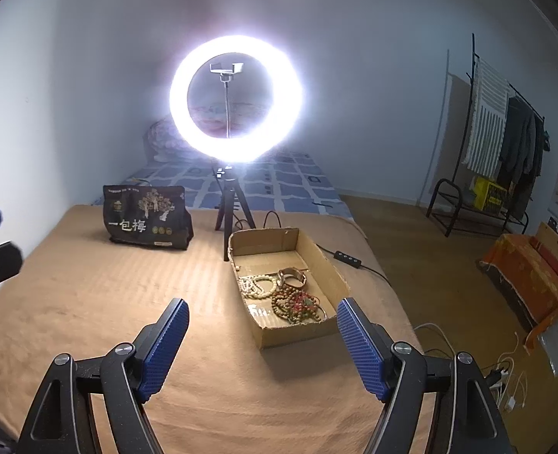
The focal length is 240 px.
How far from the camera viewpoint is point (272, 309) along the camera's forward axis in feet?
1.303

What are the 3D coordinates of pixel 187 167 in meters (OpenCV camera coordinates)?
(-0.461, -0.306, 1.112)

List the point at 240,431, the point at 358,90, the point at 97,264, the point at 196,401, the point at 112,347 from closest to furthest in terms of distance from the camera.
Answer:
the point at 240,431
the point at 196,401
the point at 112,347
the point at 97,264
the point at 358,90

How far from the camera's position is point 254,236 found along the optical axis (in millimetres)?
521

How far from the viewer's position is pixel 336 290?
0.409m

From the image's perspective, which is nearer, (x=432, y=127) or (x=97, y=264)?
(x=97, y=264)

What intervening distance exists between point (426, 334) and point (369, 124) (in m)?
1.503

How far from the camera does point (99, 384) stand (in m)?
0.051

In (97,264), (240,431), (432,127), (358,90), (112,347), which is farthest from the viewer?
(432,127)

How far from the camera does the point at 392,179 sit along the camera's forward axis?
1858 mm

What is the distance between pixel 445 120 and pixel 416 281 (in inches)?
60.48

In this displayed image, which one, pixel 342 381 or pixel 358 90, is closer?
pixel 342 381

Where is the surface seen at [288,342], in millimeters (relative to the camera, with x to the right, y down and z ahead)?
(16, 178, 336)

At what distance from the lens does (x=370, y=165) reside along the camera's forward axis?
1791 millimetres

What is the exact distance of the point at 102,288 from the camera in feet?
1.221

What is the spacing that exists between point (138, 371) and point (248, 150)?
0.443 meters

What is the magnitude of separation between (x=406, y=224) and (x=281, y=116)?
1.519 metres

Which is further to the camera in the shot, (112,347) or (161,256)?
(161,256)

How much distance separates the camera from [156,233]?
500mm

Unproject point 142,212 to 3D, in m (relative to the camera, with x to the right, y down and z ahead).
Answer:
(-0.321, -0.038, 0.492)

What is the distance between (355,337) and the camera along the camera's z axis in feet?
0.295

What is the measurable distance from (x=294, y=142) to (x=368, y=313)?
1488 millimetres

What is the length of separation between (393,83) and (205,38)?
1403 mm
